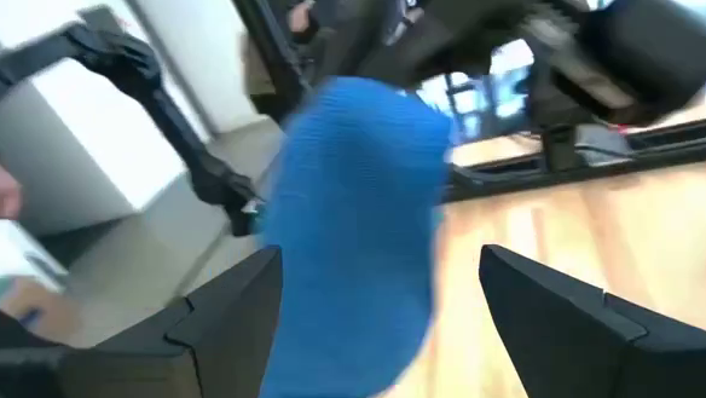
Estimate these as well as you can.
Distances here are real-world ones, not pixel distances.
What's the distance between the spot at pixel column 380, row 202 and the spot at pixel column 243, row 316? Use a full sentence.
From the spot at pixel column 380, row 202 to the spot at pixel column 243, row 316 it is 6.7 centimetres.
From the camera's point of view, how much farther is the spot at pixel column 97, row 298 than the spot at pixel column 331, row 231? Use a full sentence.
The difference in camera distance, the spot at pixel column 97, row 298 minus the spot at pixel column 331, row 231, is 249.1 centimetres.
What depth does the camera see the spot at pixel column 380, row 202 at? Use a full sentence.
In camera coordinates, the spot at pixel column 380, row 202 has a depth of 13.1 centimetres.
